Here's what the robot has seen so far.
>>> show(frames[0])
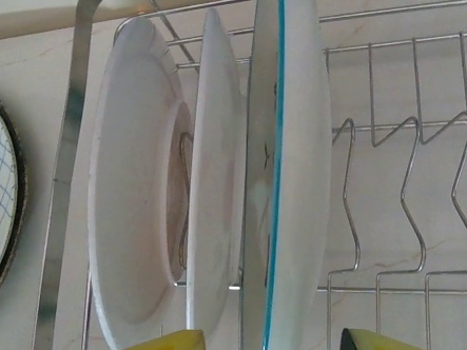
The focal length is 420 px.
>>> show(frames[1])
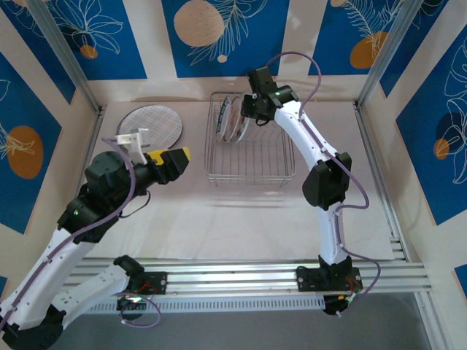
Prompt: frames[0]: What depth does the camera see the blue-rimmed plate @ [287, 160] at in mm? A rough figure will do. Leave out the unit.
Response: 102

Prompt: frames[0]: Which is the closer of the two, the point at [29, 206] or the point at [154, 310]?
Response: point at [154, 310]

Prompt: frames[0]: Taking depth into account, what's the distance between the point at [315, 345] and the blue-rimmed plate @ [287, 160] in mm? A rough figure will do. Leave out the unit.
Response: 209

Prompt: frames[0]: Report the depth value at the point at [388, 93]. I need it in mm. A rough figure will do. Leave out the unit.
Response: 300

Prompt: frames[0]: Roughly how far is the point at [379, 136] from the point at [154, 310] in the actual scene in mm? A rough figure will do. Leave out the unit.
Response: 199

